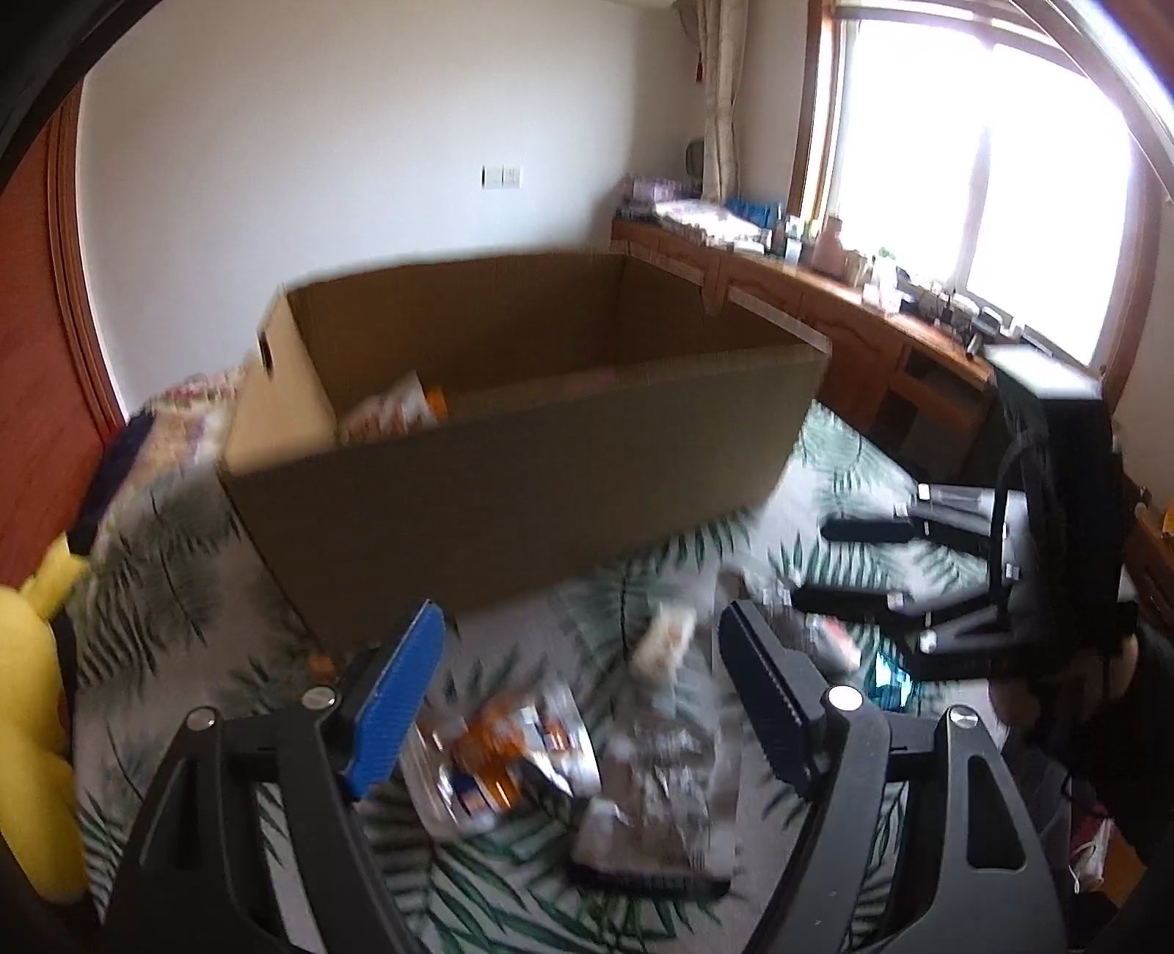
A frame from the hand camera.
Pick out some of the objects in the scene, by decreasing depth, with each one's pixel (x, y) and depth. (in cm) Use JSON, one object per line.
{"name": "white light switch", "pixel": [494, 177], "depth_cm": 159.1}
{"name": "pink bottle", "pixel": [829, 257], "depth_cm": 132.0}
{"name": "wooden cabinet", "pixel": [866, 354], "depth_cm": 110.2}
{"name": "blue plastic wrapper", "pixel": [889, 687], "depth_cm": 19.3}
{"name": "cardboard box", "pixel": [601, 408], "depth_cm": 16.8}
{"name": "clear plastic package", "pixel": [461, 775], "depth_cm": 14.8}
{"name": "clear plastic package", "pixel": [662, 821], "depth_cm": 13.4}

